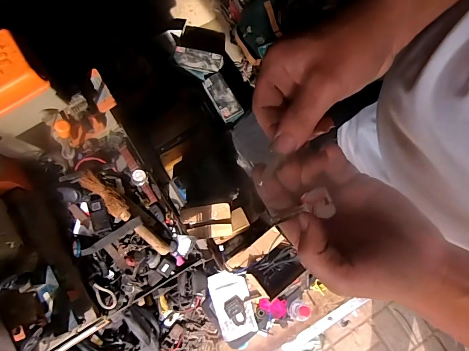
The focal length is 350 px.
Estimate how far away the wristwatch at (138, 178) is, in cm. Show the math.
Edge pixels: (118, 149), (156, 202)
Physical size ≈ 15.0 cm
Size in pixels = √((156 − 118)² + (202 − 149)²) = 65 px
Depth = focal length × physical size ÷ size in pixels = 350 × 15.0 ÷ 65 = 80.8 cm
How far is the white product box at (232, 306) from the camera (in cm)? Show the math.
Edge pixels: (223, 271), (241, 337)
Physical size ≈ 19.7 cm
Size in pixels = √((241 − 223)² + (337 − 271)²) = 68 px
Depth = focal length × physical size ÷ size in pixels = 350 × 19.7 ÷ 68 = 101.4 cm
